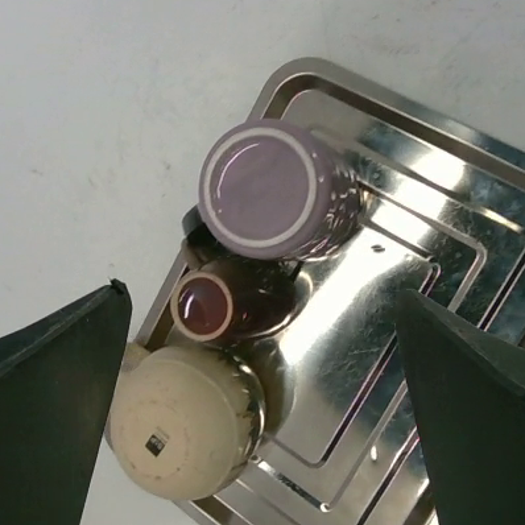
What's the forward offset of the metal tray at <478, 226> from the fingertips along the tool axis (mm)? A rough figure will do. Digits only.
145

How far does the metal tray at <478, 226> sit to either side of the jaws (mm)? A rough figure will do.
right by 136

